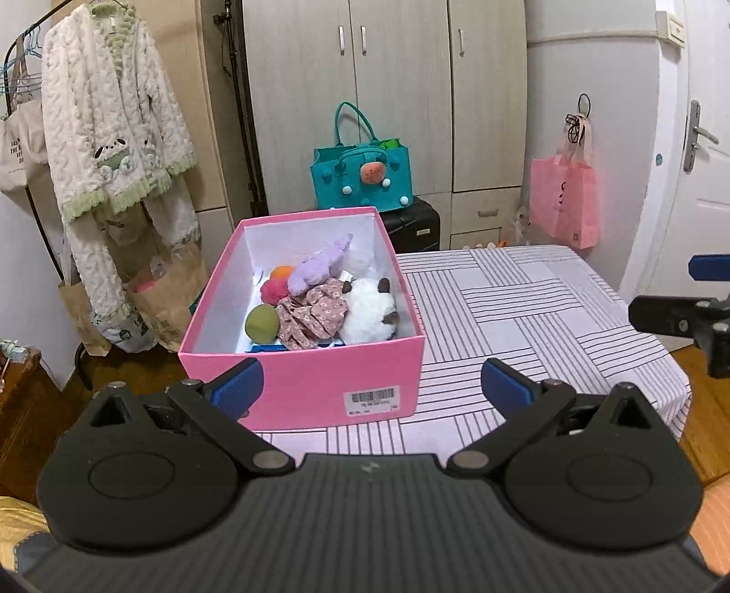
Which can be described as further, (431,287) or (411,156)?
(411,156)

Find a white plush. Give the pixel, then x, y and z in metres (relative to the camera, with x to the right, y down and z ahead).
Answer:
(369,312), at (0.002, 0.031, 0.359)

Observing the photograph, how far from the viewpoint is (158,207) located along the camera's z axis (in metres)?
0.997

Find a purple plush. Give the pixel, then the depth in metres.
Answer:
(315, 272), 0.373 metres

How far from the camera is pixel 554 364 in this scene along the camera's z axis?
1.134 ft

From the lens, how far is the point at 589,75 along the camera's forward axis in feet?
2.454

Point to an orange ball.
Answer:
(282, 272)

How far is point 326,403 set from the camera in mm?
278

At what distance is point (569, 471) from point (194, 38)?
4.303ft

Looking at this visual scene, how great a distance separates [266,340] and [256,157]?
2.860ft

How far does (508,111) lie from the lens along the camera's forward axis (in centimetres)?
110.7

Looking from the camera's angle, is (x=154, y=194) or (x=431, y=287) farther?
(x=154, y=194)

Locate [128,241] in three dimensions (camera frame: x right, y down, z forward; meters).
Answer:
(-0.948, -0.165, 1.101)

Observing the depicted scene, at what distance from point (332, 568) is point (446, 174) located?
1.283m

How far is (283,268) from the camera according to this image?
0.481 metres

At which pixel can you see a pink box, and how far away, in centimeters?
[320, 387], 26.5 centimeters

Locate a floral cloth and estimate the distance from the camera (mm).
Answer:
(312, 317), 358 mm

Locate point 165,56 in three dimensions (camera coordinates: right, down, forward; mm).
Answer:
(-693, -775, 821)

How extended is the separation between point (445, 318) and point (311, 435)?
0.228 meters

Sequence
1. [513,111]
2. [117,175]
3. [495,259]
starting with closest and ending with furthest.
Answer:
1. [495,259]
2. [117,175]
3. [513,111]

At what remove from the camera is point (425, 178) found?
3.913 ft

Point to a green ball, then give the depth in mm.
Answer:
[261, 323], 363 mm

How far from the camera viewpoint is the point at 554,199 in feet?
3.274
